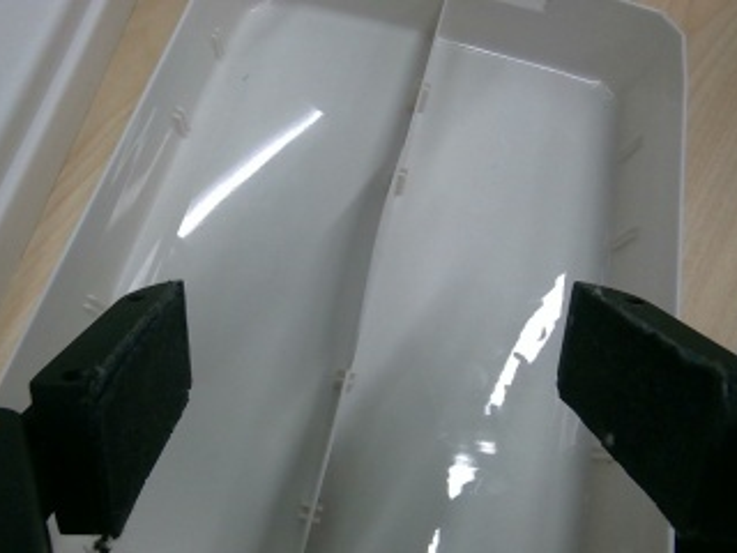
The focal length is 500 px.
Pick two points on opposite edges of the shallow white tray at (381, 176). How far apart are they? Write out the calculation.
Real size: about 18.0 cm
Opposite edges: (54, 276), (678, 276)
Apparent size = 678 - 54 = 624 px
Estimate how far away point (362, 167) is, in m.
0.189
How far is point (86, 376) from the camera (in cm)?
6.6
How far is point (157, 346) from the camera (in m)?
0.083
